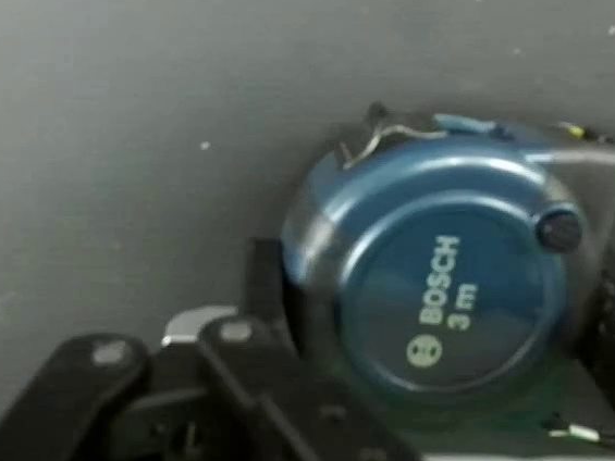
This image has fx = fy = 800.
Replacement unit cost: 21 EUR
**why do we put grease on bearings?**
Grease cuts friction and wear between the moving parts.

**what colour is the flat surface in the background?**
The surface is grey.

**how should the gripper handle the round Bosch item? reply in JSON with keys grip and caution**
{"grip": "hold firmly across the sides of the case", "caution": "don't squeeze too hard or snag the strap"}

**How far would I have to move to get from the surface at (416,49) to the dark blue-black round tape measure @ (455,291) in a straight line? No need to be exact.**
0.05m

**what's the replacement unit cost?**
The replacement unit costs 21 EUR.

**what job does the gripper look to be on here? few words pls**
Grasping a tape measure

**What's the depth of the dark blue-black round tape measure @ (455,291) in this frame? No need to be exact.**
0.15m

